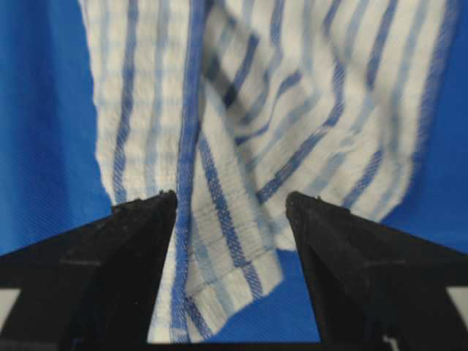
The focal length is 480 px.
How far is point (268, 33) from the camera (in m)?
0.22
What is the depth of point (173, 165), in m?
0.21
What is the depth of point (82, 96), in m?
0.23
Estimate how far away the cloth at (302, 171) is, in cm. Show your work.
Physical size: about 14.5 cm
Opposite edges: (101, 171), (414, 171)
Size in pixels = 414 - 101 = 313 px
Depth = focal length * physical size / size in pixels = 480 * 14.5 / 313 = 22.2 cm
